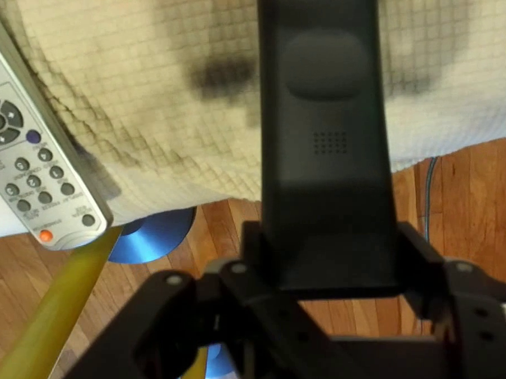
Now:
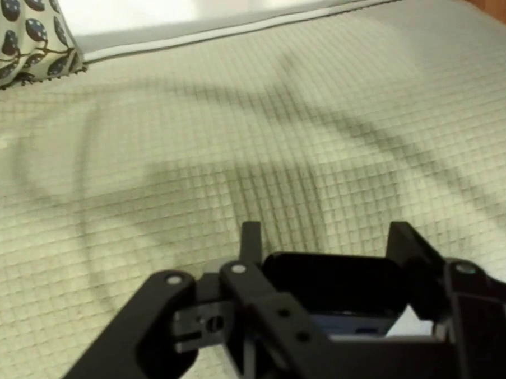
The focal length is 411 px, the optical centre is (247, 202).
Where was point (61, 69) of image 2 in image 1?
out of view
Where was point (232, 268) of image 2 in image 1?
on the gripper
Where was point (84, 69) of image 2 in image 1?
out of view
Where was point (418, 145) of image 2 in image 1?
out of view
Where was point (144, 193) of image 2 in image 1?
out of view
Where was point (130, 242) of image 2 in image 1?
out of view
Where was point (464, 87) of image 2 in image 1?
out of view
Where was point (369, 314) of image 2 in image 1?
moved
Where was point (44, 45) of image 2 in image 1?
out of view
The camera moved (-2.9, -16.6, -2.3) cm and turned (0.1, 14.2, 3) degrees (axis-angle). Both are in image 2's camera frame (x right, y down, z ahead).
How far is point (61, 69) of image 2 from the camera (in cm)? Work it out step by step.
Same point in image 1: out of view, so can't triangulate
Depth by eye ≈ 32.0 cm
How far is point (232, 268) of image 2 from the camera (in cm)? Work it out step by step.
Same point in image 1: it moves with the camera, so can't triangulate
Depth by eye ≈ 12.3 cm
